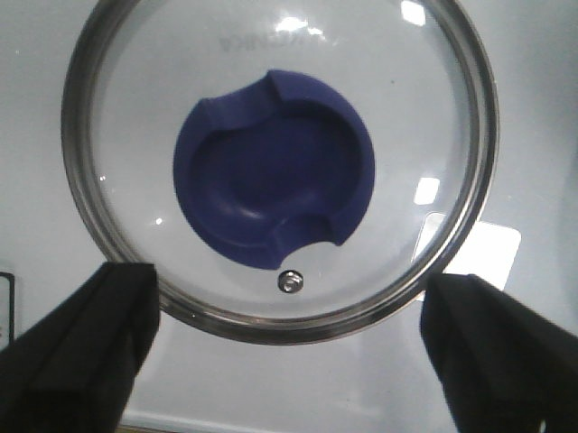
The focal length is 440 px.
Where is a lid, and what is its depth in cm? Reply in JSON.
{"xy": [259, 148], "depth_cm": 14.1}
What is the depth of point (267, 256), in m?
0.140
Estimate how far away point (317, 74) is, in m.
0.184
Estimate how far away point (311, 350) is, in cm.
21.4
